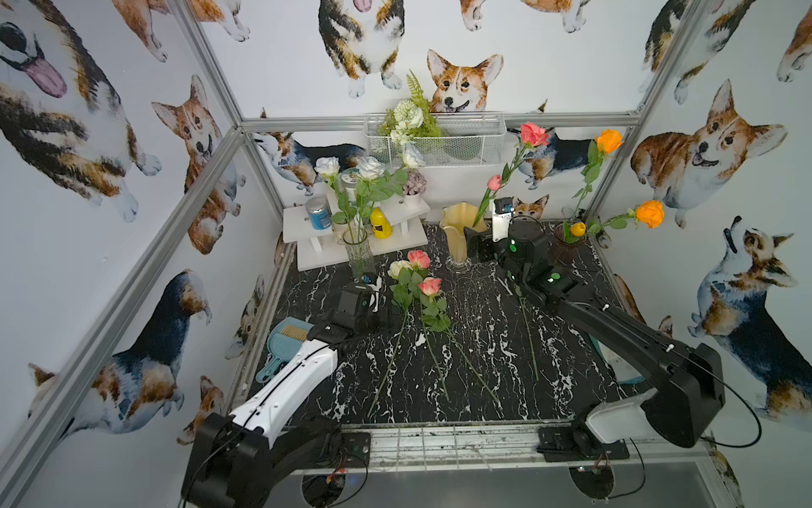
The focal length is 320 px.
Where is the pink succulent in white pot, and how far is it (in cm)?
(415, 185), 99.6 cm
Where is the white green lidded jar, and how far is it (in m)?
(348, 176), 0.921 m
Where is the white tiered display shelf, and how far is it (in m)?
(394, 222), 1.032 m
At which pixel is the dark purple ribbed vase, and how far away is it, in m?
(568, 241), 0.900 m
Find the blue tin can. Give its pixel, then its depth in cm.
(318, 208), 95.3 cm
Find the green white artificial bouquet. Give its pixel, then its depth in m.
(412, 119), 0.791 m
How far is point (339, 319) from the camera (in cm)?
64.6
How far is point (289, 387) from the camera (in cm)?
48.4
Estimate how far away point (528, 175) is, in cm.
113.0
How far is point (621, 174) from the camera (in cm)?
108.0
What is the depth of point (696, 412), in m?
0.420
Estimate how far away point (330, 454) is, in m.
0.659
